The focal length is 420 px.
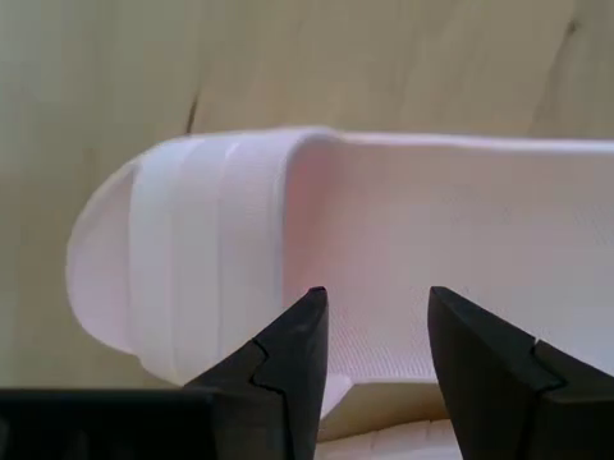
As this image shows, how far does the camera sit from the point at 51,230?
0.236 metres

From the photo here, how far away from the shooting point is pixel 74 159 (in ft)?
0.725

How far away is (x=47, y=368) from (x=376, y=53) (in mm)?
258

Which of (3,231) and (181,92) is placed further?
(3,231)

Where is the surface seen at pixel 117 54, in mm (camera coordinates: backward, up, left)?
(-201, 83, 90)

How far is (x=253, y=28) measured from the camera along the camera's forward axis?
0.576ft

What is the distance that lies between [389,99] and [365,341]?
101mm

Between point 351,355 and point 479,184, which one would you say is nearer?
point 479,184

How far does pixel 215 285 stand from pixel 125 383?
0.443 feet

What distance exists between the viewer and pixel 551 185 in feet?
0.479

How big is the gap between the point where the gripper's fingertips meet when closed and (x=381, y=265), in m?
0.060

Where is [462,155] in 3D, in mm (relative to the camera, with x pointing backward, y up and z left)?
(-155, 29, -59)

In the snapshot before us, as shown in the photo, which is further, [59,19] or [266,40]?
[59,19]

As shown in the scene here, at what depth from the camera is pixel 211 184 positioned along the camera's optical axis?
0.468 ft

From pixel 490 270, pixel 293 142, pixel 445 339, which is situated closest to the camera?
pixel 445 339

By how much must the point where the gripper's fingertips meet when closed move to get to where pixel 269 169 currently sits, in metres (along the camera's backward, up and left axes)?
(-0.025, 0.039, 0.028)

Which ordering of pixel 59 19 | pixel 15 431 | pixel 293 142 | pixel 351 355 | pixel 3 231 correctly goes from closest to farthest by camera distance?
pixel 15 431, pixel 293 142, pixel 351 355, pixel 59 19, pixel 3 231

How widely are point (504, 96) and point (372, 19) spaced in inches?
2.28

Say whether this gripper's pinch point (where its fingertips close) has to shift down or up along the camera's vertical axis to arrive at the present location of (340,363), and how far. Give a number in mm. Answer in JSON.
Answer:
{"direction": "down", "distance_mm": 38}

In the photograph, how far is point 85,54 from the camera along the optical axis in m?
0.207

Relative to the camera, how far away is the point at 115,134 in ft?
0.686

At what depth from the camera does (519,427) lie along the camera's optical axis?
6.0 centimetres

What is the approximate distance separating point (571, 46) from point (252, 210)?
0.123m

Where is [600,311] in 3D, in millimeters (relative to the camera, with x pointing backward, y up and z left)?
(-133, -27, -99)

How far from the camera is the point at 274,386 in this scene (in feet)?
0.205

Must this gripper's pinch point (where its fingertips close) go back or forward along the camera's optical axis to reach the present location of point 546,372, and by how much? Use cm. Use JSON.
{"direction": "back", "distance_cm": 4.8}

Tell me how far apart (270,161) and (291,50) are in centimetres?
6.4
